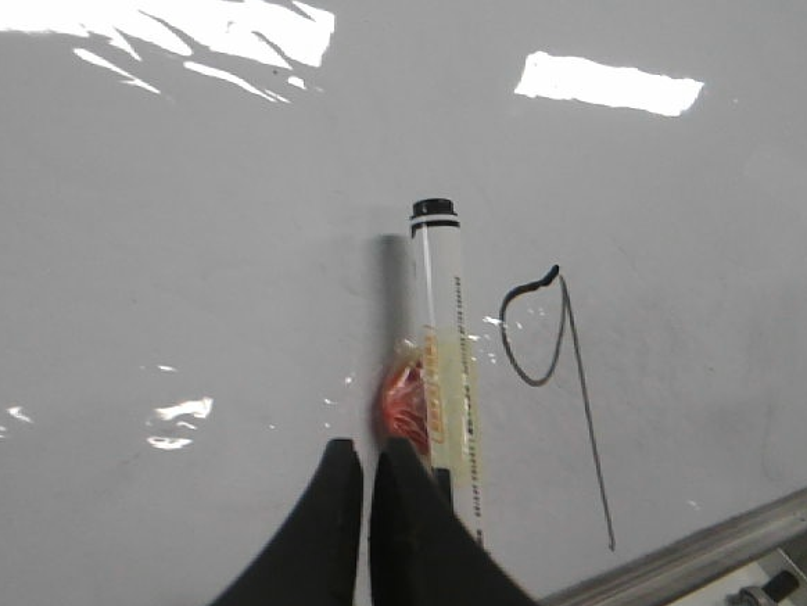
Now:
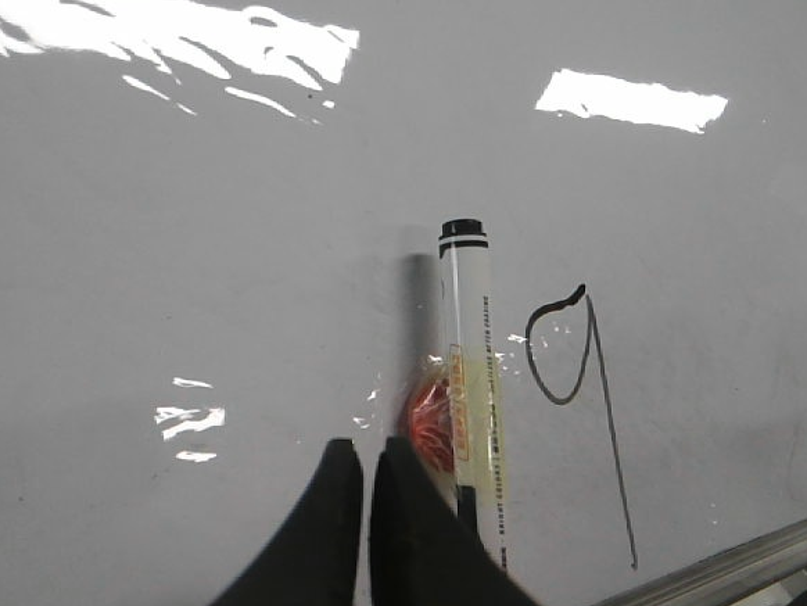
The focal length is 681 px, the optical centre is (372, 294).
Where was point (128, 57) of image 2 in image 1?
[86, 34]
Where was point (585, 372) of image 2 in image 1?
[560, 353]
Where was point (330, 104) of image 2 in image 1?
[297, 82]
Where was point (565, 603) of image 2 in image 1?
[542, 585]
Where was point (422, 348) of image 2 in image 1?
[395, 331]
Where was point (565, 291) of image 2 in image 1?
[538, 272]
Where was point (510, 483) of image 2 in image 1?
[487, 465]
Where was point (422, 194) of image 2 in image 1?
[393, 175]
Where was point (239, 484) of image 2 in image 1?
[209, 470]
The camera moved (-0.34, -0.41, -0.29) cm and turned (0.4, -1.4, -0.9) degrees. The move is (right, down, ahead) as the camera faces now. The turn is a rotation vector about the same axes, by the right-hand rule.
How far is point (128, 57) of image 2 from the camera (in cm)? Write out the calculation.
In image 1: (86, 34)
Lens distortion: small
Corrected for the turn = (86, 34) rotated by (-0.4, 1.4, 0.9) degrees = (110, 38)
Shift in y = 38 - 57 = -19 px
Pixels from centre = 38 - 294 = -256 px
Depth = (focal length × move down - pixels from centre × move ahead) / shift = (681 × (-0.41) - (-256) × (-0.29)) / (-19) = (-279.21 - 74.24) / (-19) = -353.45 / (-19) = 18.6 cm
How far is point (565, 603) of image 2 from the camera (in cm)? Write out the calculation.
In image 1: (542, 585)
Lens distortion: small
Corrected for the turn = (542, 585) rotated by (-0.4, 1.4, 0.9) degrees = (556, 595)
Shift in x = 556 - 565 = -9 px, too small to triangulate
Depth by eye ≈ 25.4 cm
